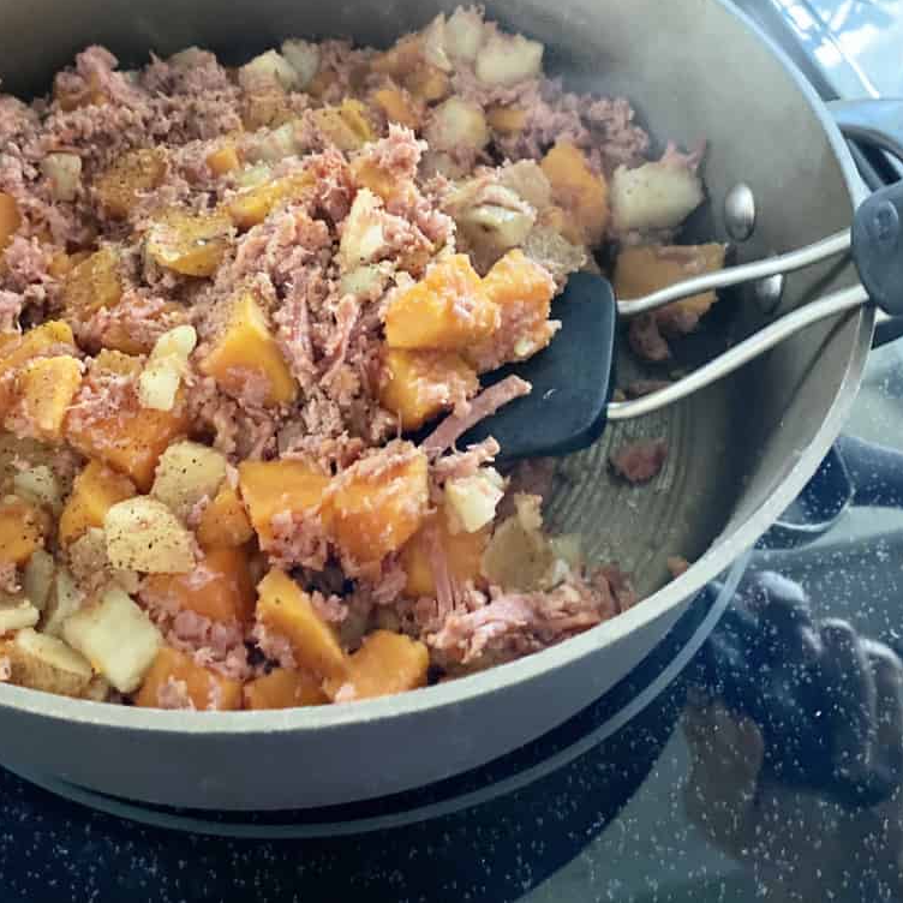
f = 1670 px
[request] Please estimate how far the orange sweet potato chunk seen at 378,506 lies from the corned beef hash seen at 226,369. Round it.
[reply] About 5 centimeters.
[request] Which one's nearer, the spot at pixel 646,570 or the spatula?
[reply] The spatula.
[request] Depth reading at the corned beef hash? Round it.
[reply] About 41 centimeters.
